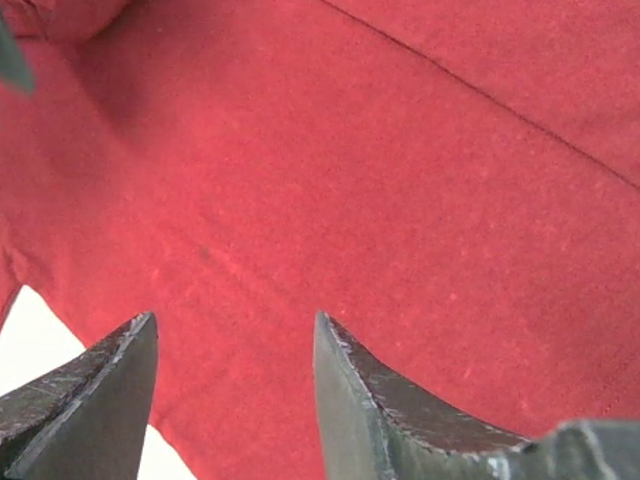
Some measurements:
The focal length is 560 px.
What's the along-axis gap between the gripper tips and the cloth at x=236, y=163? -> Along the tool axis, the cloth at x=236, y=163 sits beyond the tool tip by 17.9 centimetres.
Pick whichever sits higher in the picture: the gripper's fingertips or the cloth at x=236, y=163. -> In the picture, the cloth at x=236, y=163 appears higher than the gripper's fingertips.
